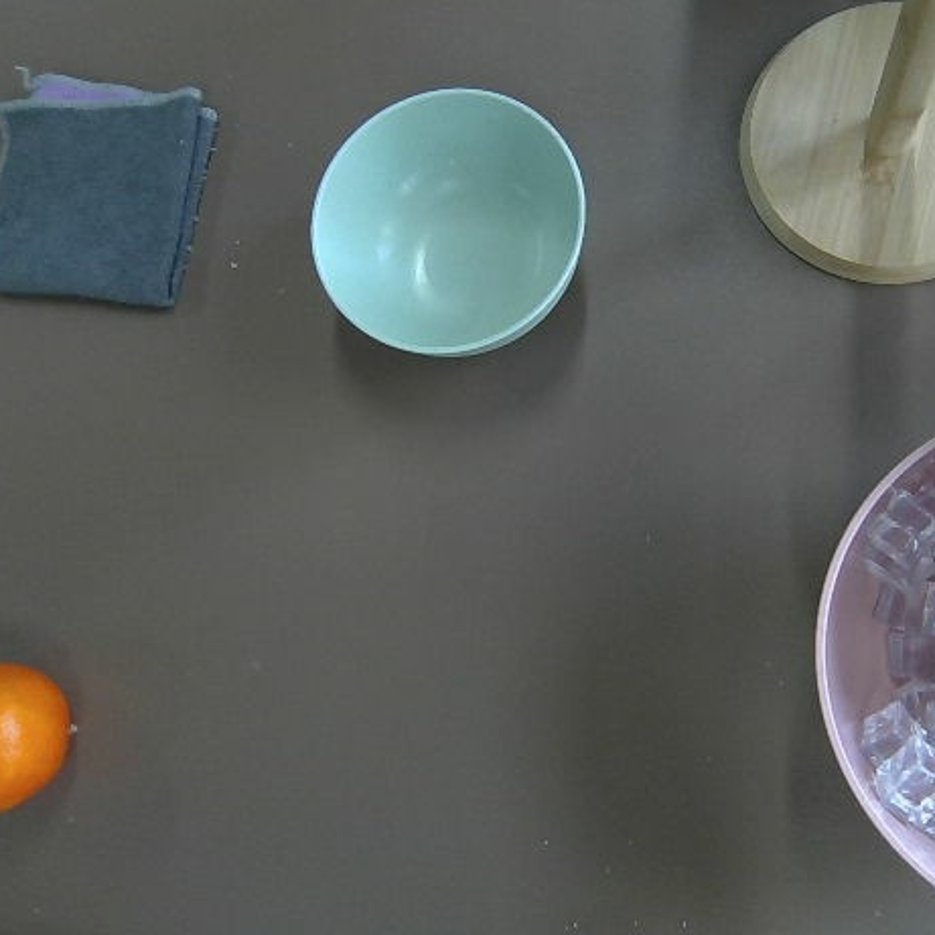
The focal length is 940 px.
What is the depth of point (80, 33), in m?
0.562
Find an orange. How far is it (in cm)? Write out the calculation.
Pixel: (9, 712)
Edges: (9, 664), (9, 808)
Size in the image = 808 - 664 = 144 px
Physical size ≈ 6.8 cm
Depth = focal length · physical size / size in the image = 940 · 6.8 / 144 = 44.4 cm
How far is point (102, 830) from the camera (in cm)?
47.5
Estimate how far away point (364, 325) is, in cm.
44.5
